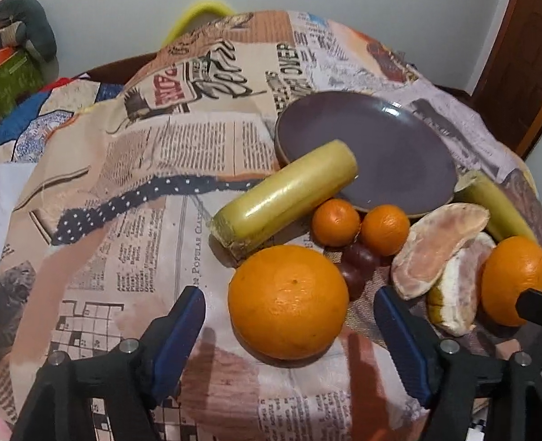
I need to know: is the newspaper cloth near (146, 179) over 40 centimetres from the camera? No.
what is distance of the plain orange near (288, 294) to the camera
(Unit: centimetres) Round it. 12 centimetres.
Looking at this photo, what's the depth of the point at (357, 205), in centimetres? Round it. 20 centimetres.
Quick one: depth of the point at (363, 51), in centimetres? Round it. 54 centimetres.
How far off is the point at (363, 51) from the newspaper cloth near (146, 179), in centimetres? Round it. 58 centimetres.
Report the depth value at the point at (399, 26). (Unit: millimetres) 1319 millimetres.
